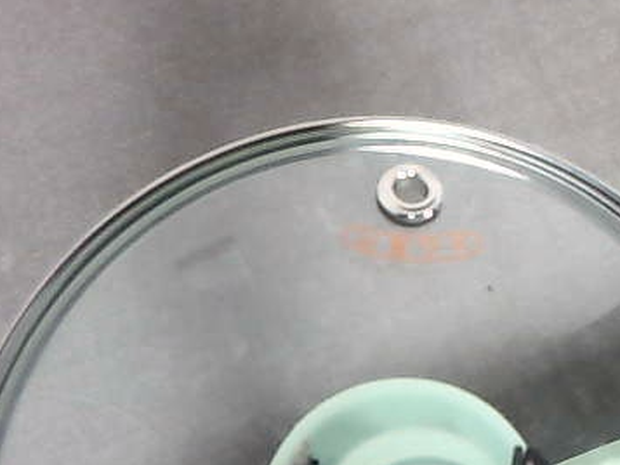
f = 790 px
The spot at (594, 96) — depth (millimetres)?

398 millimetres

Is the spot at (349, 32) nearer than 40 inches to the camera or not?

Yes

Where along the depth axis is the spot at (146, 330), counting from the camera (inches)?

14.3 inches

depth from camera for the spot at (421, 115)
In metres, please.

0.401 metres

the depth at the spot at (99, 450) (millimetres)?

353 millimetres

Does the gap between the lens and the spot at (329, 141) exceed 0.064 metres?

Yes

